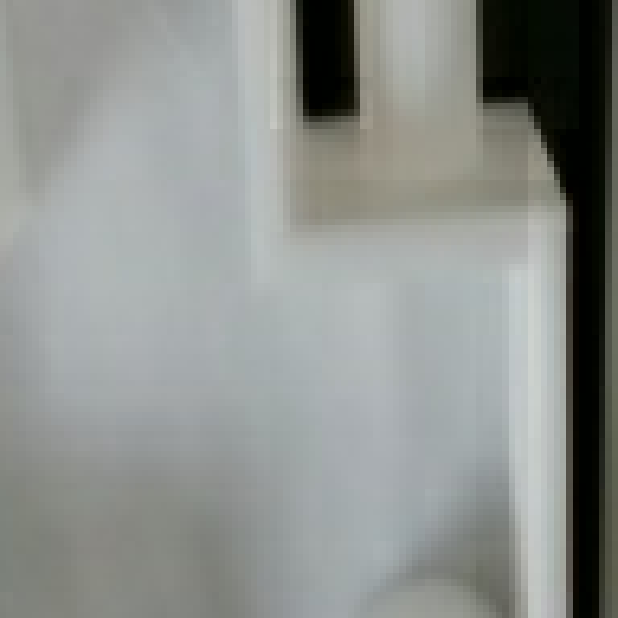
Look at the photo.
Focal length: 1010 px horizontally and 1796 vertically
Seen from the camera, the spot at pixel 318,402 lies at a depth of 5.6 in.
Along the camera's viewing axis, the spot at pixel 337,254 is 4.5 in out.
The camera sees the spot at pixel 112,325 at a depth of 5.6 in.
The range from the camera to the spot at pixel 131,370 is 5.6 in.
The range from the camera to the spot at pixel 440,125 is 4.8 in.
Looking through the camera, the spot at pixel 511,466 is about 5.6 in away.
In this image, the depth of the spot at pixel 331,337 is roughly 5.5 in.
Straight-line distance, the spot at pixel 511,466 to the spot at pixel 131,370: 2.1 in.
